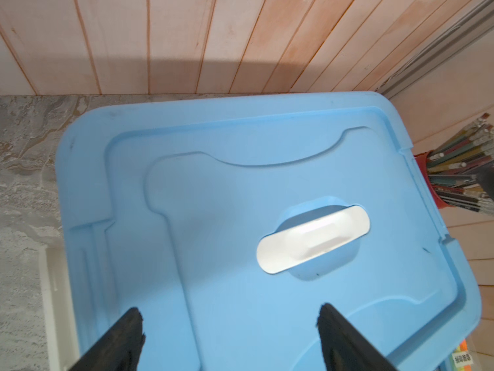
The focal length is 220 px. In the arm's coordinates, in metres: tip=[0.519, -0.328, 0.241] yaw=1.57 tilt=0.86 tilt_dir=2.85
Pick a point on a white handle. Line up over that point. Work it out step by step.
White handle: at (313, 242)
Where the gripper would land: (203, 307)
Error right in the image ≈ 0.083 m
Error up in the image ≈ 0.040 m
Image right, in the arm's axes = (cos(yaw), sin(yaw)) = (cos(1.57), sin(1.57)) = (0.001, 1.000)
Image up, in the arm's axes = (-sin(yaw), cos(yaw)) = (-1.000, 0.001)
Move = error right × image right + error up × image up = 0.083 × (0.001, 1.000) + 0.040 × (-1.000, 0.001) = (-0.040, 0.083) m
New position = tip + move = (0.519, -0.328) + (-0.040, 0.083) = (0.479, -0.245) m
Distance to move = √((-0.040)² + 0.083²) = 0.092 m
Lined up before moving (within 0.02 m)? 0.092 ≥ 0.02, so no
